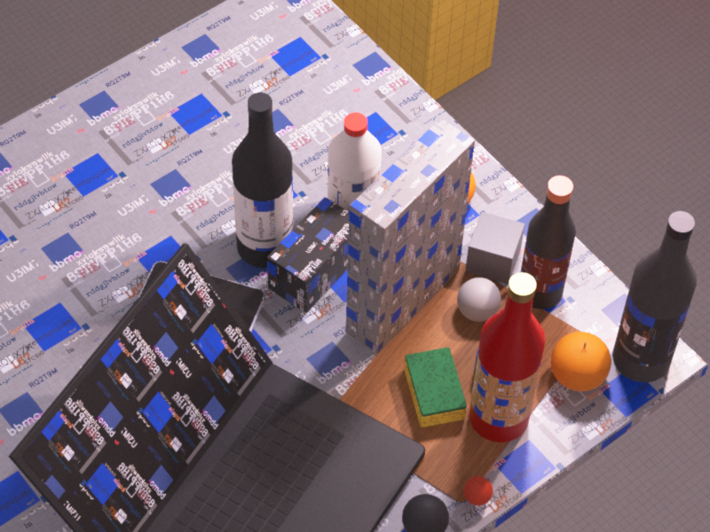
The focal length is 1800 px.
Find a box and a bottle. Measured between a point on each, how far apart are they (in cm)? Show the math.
Box: at (407, 235), depth ≈ 215.6 cm
Bottle: at (550, 244), depth ≈ 224.0 cm
Difference in the image plane ≈ 18.0 cm
Depth difference = 224.0 − 215.6 = 8.4 cm
Distance = √(difference in the image plane² + depth difference²) = √(18.0² + 8.4²) = 19.9 cm
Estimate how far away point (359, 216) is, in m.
2.103
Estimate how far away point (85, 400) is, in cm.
208.1
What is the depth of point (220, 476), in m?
2.197
